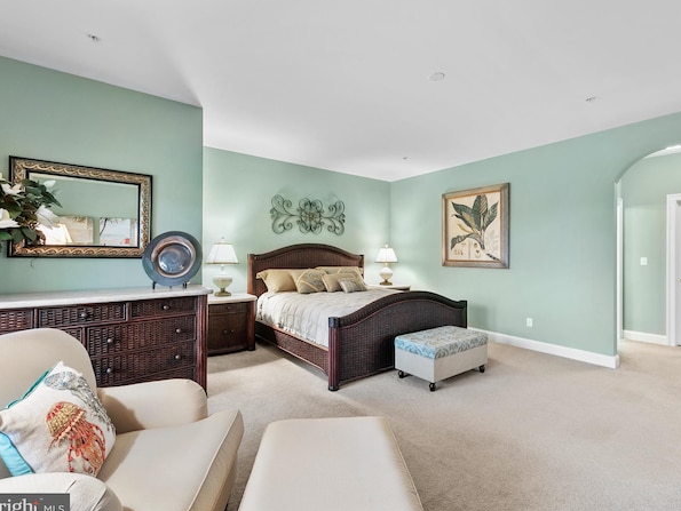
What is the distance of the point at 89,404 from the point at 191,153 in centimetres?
247

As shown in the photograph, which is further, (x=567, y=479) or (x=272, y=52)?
(x=272, y=52)

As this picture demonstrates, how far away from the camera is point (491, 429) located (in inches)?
93.1

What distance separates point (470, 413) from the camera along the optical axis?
2.60 metres

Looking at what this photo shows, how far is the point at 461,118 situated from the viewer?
3399 millimetres

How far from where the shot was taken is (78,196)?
2.70 metres

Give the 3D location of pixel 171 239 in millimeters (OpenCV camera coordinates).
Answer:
(-1414, -137, 2845)

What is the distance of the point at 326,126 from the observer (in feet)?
12.0

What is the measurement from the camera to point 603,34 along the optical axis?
2.07 m

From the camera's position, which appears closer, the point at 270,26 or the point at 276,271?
the point at 270,26

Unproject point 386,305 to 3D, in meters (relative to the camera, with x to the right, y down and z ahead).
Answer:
(0.47, 0.51, 3.40)

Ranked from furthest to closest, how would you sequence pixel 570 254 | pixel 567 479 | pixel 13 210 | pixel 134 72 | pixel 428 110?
pixel 570 254
pixel 428 110
pixel 134 72
pixel 13 210
pixel 567 479

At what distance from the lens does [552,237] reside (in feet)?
13.5

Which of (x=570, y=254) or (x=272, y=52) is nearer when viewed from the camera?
(x=272, y=52)

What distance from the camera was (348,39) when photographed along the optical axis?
216cm

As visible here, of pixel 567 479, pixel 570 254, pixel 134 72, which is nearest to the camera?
pixel 567 479

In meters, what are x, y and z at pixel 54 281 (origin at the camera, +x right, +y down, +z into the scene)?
(-2.18, 0.20, 2.62)

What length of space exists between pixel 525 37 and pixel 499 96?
2.72 ft

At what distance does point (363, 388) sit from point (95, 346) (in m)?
2.12

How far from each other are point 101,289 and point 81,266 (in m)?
0.23

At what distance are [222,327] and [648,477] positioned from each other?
3.85 metres

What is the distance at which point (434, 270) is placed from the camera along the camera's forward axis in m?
5.61

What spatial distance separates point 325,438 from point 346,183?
4.84m
